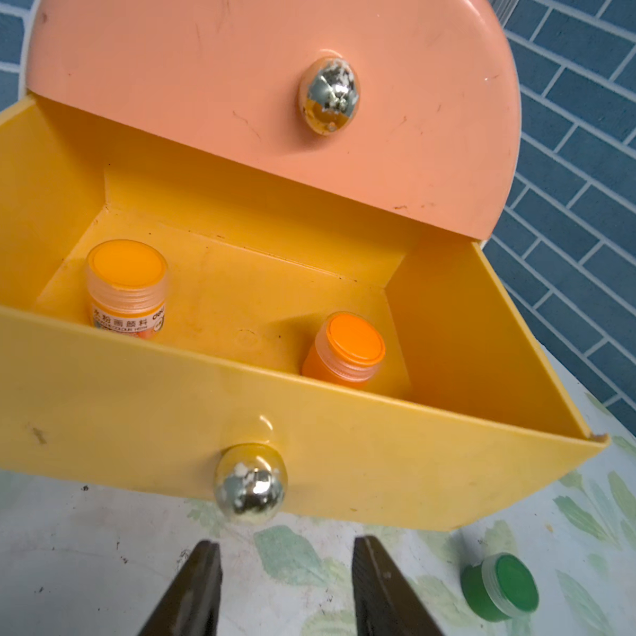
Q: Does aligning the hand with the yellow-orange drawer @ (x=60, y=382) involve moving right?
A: no
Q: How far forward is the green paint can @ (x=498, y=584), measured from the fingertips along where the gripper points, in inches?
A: 3.0 inches
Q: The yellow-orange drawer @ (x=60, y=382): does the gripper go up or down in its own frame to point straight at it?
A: up
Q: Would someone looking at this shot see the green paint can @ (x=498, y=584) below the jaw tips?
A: yes
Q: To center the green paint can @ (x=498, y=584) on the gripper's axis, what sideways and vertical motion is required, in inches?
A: 5.4 inches to the right and 5.8 inches down
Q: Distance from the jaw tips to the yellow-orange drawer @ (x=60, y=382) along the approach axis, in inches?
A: 0.5 inches
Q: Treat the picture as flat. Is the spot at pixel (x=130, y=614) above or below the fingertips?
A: below
